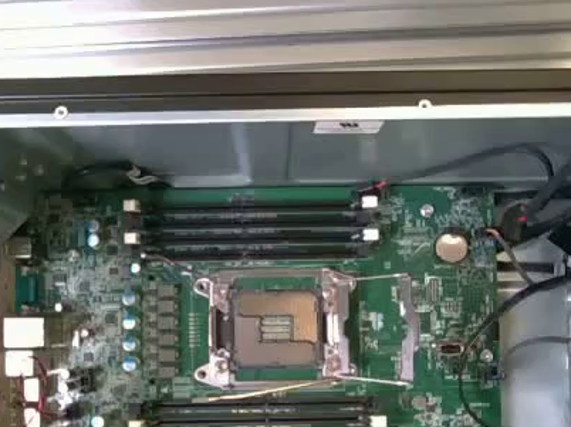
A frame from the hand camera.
### Does a 4.6 cm opening suffice to grasp the CPU socket across its width?
nope

